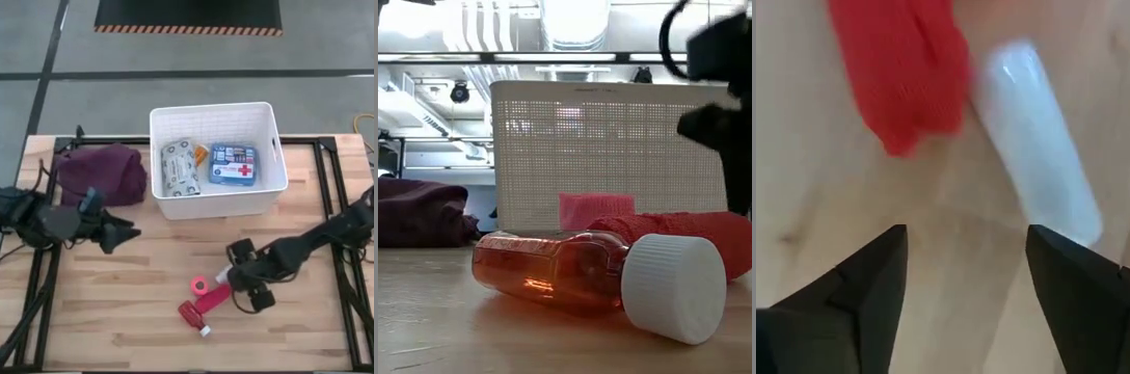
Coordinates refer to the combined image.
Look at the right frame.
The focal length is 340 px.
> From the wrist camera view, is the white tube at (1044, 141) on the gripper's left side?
no
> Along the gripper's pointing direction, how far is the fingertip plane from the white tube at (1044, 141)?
The along-axis distance from the fingertips to the white tube at (1044, 141) works out to 3.3cm.
